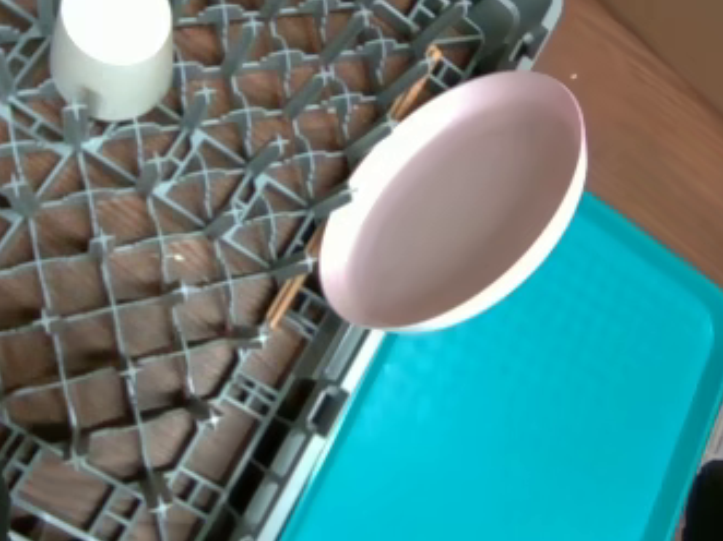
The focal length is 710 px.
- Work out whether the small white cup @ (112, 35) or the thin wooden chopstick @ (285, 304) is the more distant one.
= thin wooden chopstick
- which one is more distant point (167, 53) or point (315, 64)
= point (315, 64)
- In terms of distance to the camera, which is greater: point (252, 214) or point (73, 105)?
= point (252, 214)
